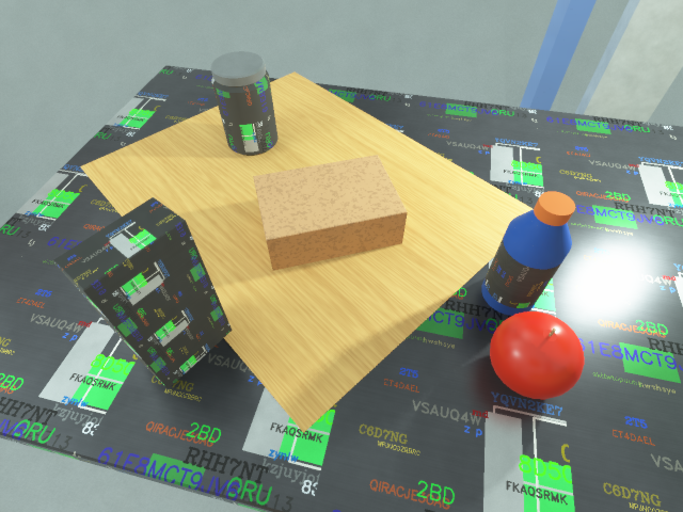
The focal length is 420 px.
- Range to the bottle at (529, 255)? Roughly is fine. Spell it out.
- three hundred seventy-nine millimetres
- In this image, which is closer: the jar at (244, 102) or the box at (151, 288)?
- the box
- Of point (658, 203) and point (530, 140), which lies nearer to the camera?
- point (658, 203)
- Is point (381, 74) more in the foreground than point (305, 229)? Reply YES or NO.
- NO
